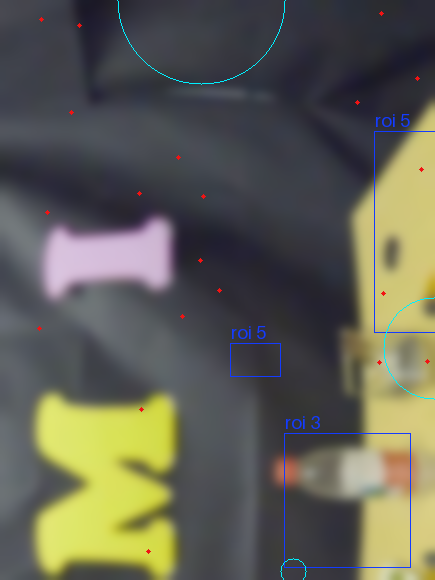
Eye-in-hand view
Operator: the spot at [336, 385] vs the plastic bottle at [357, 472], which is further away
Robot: The spot at [336, 385]
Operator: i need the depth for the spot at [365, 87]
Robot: About 103.3 cm
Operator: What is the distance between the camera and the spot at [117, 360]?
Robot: About 92.7 cm
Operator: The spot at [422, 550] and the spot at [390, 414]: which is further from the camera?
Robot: The spot at [390, 414]
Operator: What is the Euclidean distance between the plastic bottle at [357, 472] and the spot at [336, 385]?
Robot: About 41.8 cm
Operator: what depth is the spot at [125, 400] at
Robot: About 89.8 cm
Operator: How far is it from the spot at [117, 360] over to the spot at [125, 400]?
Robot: About 8.3 cm
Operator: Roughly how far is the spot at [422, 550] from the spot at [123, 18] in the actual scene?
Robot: About 114.1 cm
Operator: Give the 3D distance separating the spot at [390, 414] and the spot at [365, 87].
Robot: About 77.2 cm
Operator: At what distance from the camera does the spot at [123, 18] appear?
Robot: About 90.4 cm
